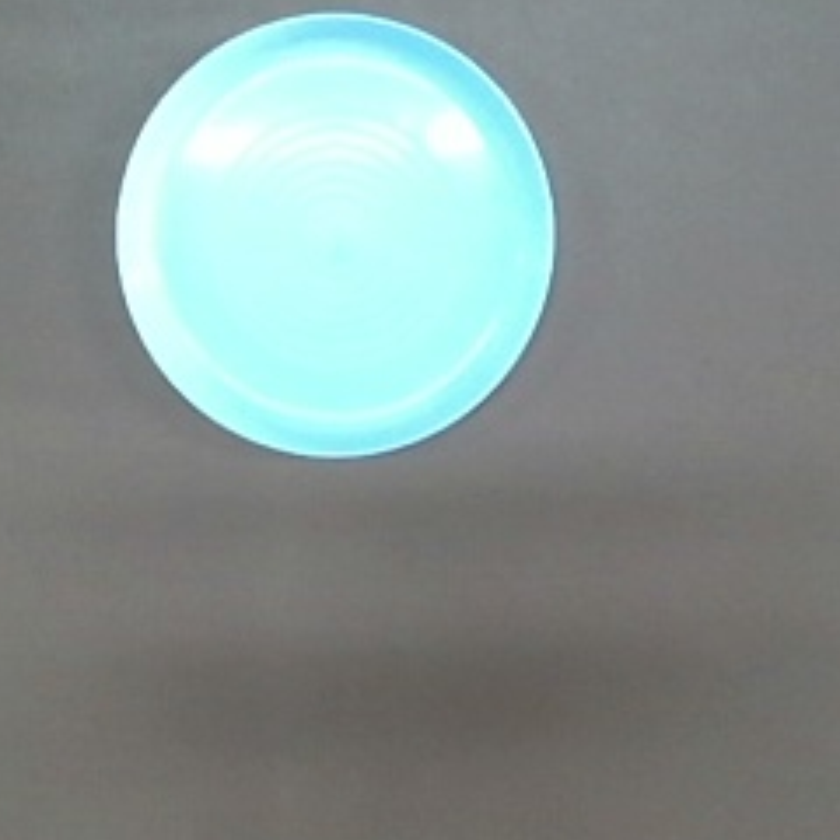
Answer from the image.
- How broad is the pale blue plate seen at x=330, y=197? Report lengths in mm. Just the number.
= 187
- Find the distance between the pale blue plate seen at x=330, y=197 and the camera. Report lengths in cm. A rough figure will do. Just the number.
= 58
